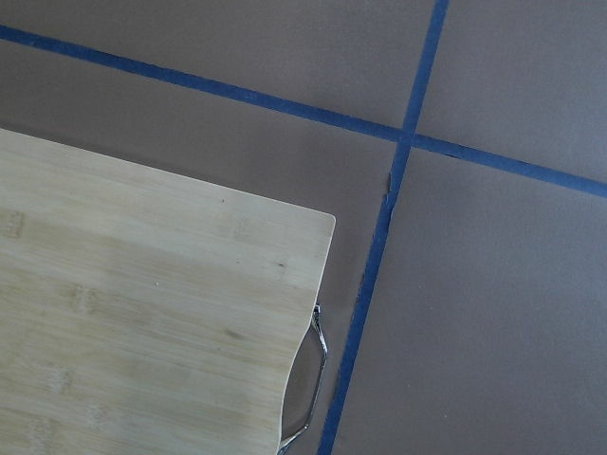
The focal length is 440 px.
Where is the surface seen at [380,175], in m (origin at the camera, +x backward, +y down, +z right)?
(-0.328, -0.038, 0.057)

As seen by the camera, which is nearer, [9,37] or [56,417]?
[56,417]

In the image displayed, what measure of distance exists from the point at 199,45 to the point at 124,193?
0.125 m

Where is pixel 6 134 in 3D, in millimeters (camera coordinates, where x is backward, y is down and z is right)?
(-319, -67, -218)

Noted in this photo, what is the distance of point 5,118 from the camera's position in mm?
325

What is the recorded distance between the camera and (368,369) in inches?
12.69

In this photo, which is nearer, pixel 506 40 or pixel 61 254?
pixel 61 254

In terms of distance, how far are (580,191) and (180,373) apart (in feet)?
1.061

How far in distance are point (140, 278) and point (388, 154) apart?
0.202 meters

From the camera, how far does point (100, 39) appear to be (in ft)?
1.080

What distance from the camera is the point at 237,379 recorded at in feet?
1.016

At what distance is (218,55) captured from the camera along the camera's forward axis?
33.0 cm

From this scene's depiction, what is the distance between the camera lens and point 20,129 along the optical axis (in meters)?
0.325

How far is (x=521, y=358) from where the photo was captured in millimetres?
325

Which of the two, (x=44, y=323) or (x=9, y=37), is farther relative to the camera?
(x=9, y=37)

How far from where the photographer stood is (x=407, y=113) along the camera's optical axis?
1.084 ft

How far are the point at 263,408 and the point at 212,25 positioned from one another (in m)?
0.284

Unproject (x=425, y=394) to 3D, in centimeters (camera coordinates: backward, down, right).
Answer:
(-32.3, 12.4, 8.9)

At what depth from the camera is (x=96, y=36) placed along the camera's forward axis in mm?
329

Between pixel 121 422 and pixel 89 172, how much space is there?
178mm

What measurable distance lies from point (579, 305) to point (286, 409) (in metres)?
0.231
